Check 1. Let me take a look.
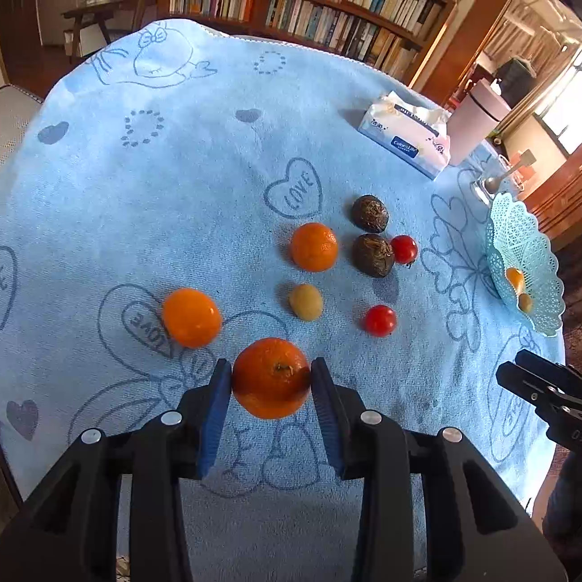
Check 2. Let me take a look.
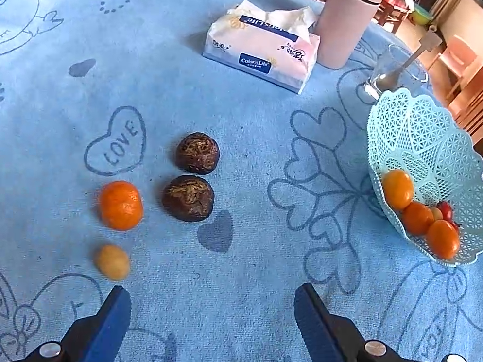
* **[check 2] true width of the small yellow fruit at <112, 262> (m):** 0.029
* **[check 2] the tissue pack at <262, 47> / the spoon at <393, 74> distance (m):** 0.191
